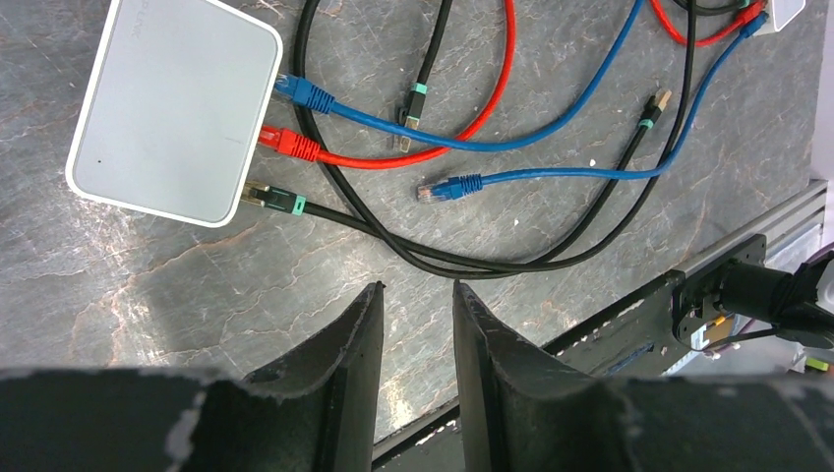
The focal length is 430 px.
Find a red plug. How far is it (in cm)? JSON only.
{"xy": [290, 145], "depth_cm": 22.9}
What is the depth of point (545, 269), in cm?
35.2
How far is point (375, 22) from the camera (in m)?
0.256
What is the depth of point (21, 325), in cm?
20.0
